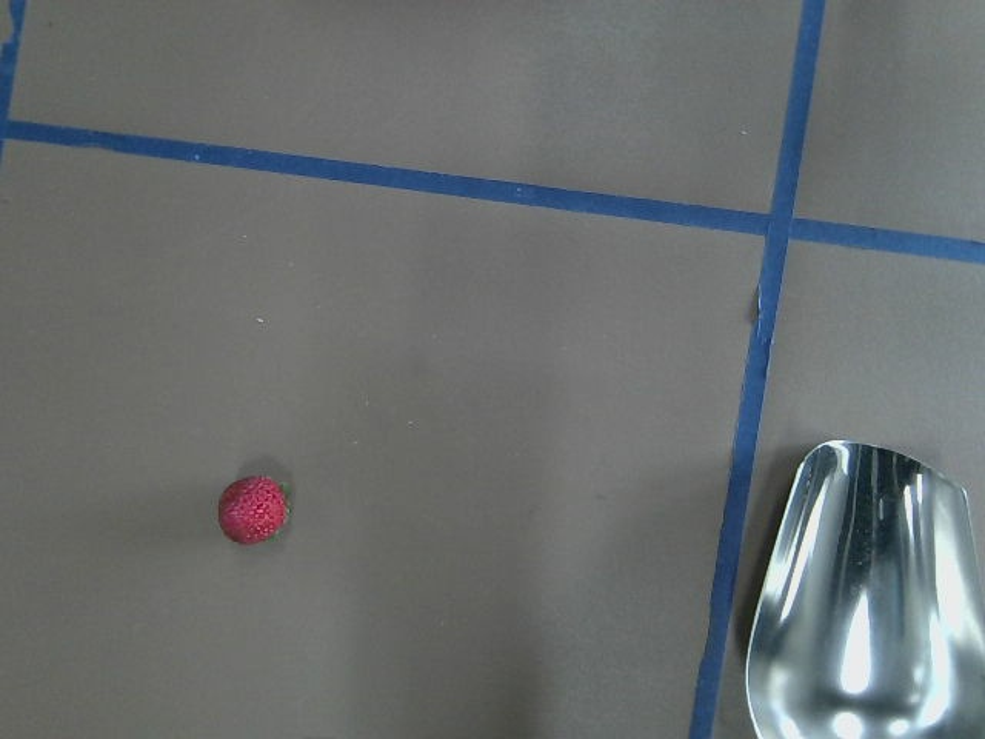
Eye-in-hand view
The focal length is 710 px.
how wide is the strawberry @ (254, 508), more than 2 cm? yep
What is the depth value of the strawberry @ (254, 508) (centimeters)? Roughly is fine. 33
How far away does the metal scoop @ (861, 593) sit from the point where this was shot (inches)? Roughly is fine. 12
